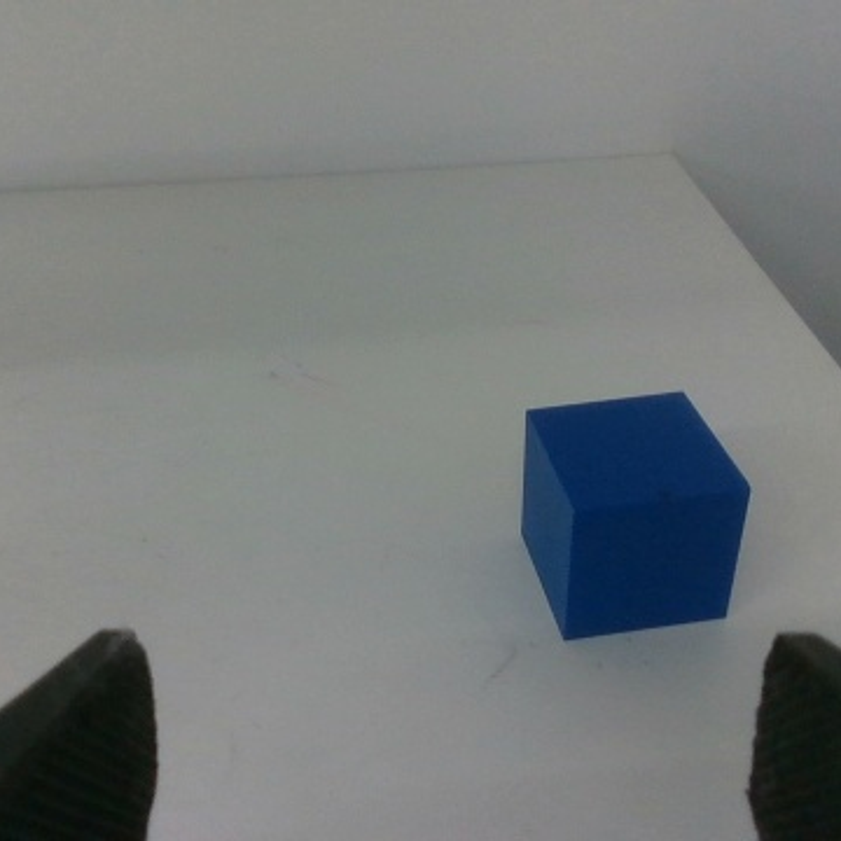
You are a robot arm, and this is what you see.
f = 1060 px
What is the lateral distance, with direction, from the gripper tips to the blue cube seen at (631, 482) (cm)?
Around 5.6 centimeters to the right.
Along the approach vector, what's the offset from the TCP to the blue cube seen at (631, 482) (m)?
About 0.169 meters along the axis.
